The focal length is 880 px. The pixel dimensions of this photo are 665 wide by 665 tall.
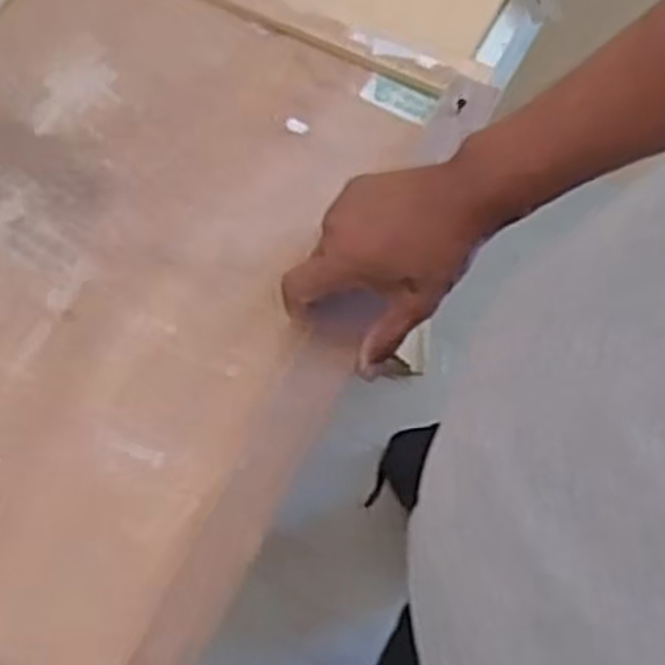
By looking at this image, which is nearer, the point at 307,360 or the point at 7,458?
the point at 7,458

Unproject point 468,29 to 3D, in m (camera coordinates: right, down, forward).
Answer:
(0.110, -0.254, 0.797)

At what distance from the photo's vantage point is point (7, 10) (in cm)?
67.6

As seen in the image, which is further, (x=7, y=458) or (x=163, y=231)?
(x=163, y=231)

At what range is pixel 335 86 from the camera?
0.699 metres

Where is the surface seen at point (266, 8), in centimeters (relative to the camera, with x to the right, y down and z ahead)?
(-5.6, -25.8, 73.2)

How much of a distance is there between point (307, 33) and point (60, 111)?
20.3cm

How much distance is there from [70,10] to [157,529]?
417 millimetres

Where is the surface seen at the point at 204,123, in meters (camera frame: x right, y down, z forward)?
(-0.097, -0.154, 0.665)

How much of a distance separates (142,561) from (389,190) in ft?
0.891

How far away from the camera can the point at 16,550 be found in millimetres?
503

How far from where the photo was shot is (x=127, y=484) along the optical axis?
53.4 centimetres

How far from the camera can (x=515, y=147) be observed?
1.705 ft

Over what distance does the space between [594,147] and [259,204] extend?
0.763ft

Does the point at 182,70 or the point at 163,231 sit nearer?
the point at 163,231

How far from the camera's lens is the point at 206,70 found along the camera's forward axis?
2.266 feet

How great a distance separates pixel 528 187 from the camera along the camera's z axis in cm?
52.3

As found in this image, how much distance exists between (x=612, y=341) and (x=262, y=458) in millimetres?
307

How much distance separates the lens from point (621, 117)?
0.495 metres

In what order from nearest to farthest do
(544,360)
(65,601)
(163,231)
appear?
1. (544,360)
2. (65,601)
3. (163,231)

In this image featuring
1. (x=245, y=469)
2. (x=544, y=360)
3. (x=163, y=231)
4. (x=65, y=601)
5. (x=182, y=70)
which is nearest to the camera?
(x=544, y=360)

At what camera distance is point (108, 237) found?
2.007ft

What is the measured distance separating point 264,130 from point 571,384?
1.424 ft
